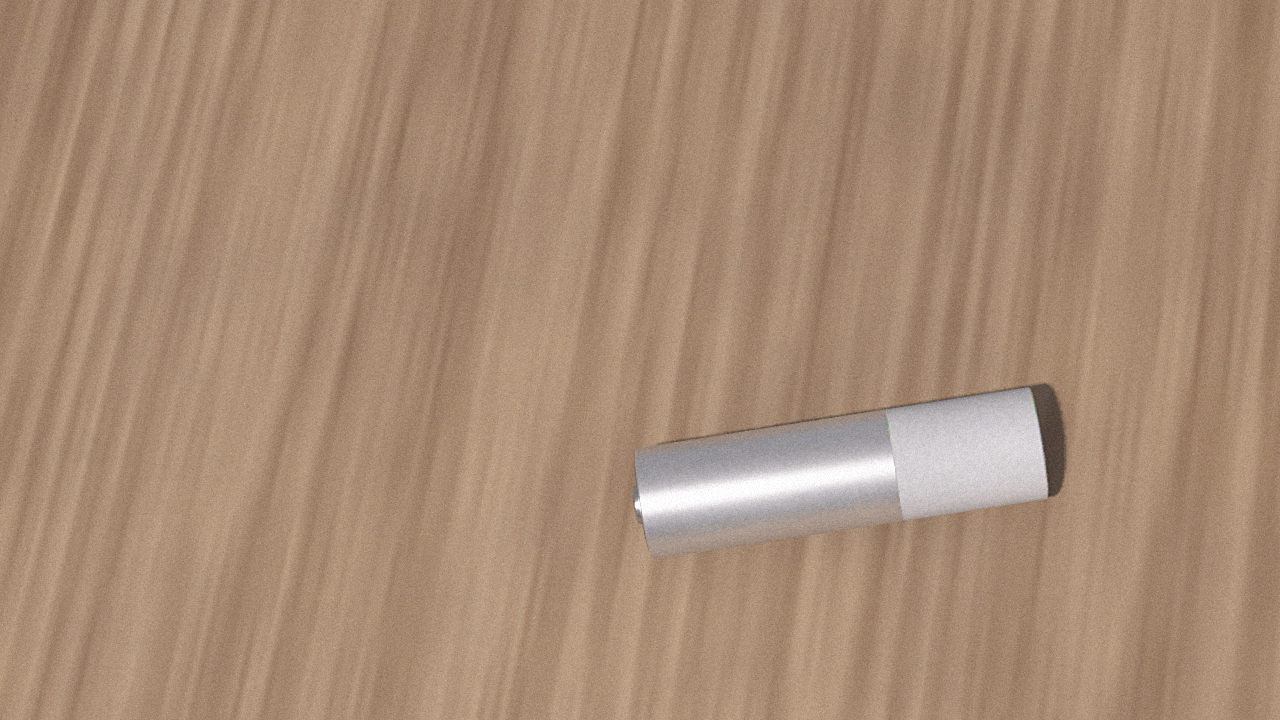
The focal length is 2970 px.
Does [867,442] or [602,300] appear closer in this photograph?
[867,442]

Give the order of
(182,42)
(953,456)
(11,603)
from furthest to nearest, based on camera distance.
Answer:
(182,42) > (11,603) > (953,456)

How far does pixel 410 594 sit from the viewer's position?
493 mm

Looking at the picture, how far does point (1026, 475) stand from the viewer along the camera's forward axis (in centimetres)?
47.1

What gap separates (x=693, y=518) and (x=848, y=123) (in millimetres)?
82

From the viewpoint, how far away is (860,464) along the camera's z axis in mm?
472

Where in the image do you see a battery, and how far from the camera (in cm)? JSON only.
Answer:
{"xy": [840, 473], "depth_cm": 47.2}

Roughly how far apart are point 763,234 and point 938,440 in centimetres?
5.6

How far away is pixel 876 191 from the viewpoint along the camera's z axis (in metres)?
0.51

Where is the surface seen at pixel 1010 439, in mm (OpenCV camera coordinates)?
(59, 13, 470)

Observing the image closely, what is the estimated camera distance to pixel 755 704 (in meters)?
0.48

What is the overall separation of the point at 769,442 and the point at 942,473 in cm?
2.8

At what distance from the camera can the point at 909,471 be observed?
471 mm

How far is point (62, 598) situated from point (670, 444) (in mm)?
107

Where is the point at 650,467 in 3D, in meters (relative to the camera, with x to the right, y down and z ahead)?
(0.002, 0.017, 0.476)

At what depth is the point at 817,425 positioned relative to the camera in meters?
0.48

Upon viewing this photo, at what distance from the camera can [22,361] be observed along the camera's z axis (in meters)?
0.52
